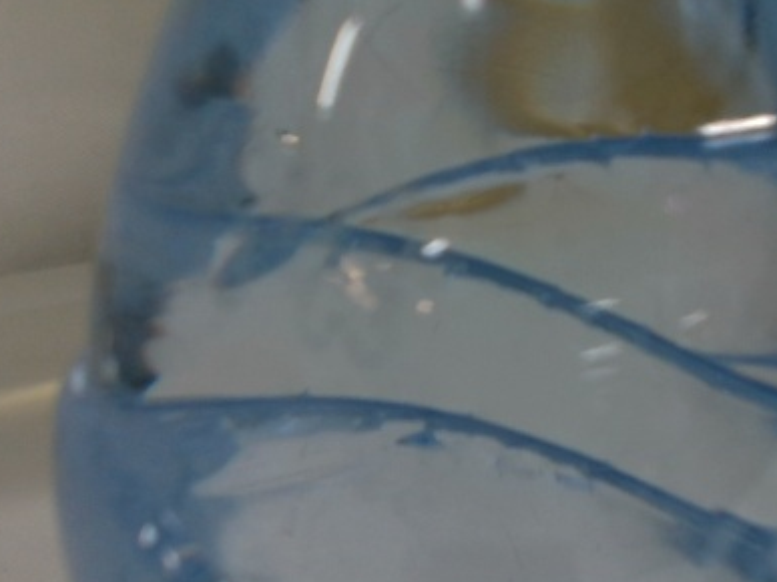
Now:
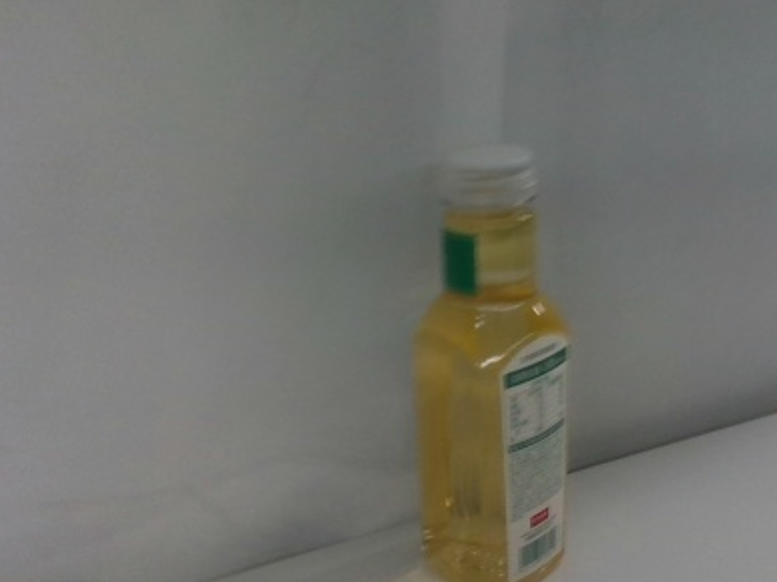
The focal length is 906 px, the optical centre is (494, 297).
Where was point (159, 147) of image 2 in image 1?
out of view
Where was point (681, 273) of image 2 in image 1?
out of view
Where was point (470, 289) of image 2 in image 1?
out of view
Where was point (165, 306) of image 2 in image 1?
out of view
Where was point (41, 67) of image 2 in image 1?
out of view
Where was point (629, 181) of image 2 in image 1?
out of view
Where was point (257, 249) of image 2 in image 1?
out of view
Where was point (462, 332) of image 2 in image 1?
out of view
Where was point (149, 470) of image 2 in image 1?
out of view
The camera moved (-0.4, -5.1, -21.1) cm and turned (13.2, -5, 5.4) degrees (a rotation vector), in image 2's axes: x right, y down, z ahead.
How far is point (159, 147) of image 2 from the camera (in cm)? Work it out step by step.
Match in image 1: out of view, so can't triangulate
Estimated depth: about 33.1 cm
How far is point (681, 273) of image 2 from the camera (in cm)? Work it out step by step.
Match in image 1: out of view, so can't triangulate
Estimated depth: about 49.5 cm
